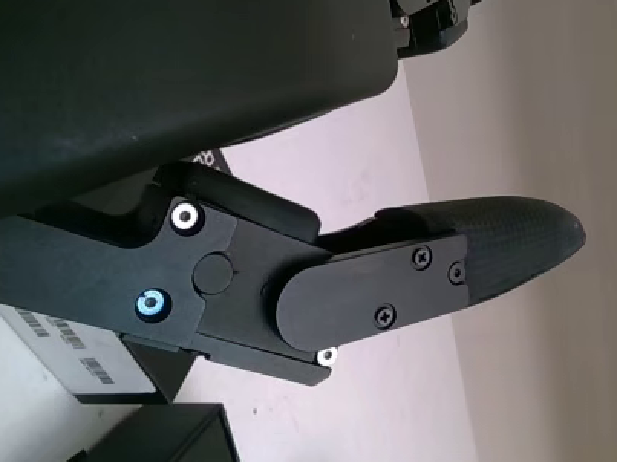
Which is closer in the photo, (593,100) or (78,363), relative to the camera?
(78,363)

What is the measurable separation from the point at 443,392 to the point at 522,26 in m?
0.342

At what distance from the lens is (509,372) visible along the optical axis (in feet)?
2.038

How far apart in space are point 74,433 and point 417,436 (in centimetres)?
36.1

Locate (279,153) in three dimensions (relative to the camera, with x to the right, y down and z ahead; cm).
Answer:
(-1.5, -4.3, 33.2)

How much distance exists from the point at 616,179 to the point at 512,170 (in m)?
0.088

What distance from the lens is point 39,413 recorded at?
18.6 cm

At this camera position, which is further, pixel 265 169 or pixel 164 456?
pixel 265 169

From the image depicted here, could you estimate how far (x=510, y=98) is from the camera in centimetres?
51.0

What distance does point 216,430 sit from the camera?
0.201 m

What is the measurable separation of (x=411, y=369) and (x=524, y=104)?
24.7cm

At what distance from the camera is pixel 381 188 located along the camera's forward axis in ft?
1.527

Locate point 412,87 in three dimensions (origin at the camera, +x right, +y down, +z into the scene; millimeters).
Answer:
(94, -129, 535)

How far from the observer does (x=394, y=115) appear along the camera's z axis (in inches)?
19.75

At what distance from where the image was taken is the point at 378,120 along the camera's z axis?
47.2 cm

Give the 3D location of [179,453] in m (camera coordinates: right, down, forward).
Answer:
(-0.038, 0.067, 0.184)

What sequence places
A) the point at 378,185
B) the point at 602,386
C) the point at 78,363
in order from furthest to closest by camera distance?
the point at 602,386, the point at 378,185, the point at 78,363

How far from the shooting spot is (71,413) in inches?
7.75

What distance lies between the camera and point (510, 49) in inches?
19.41

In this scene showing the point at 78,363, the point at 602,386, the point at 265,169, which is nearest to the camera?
the point at 78,363

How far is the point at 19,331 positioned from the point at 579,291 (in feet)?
1.678

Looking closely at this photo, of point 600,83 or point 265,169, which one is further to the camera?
point 600,83

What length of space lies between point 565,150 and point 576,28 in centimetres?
10.3
